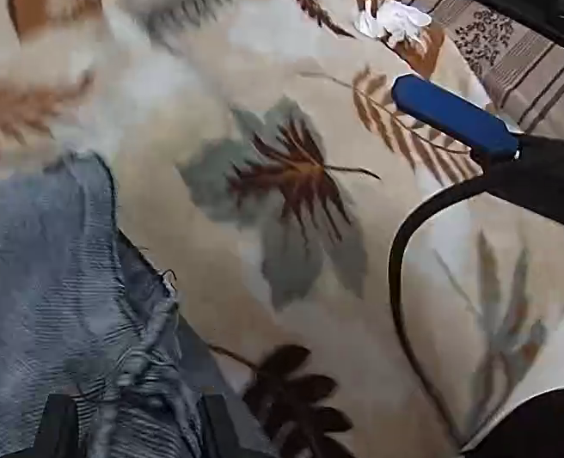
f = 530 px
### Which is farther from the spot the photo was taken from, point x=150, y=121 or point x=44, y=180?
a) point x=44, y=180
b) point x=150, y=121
b)

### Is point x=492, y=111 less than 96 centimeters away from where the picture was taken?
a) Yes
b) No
a)

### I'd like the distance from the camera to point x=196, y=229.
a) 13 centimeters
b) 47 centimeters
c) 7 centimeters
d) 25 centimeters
d)

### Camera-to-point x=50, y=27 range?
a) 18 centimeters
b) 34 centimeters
b)

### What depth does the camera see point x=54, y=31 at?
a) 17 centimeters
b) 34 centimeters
b)

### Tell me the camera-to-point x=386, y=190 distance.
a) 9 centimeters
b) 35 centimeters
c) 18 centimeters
b)

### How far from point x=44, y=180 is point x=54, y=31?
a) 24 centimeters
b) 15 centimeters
a)

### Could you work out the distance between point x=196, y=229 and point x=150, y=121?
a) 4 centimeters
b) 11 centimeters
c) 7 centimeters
c)

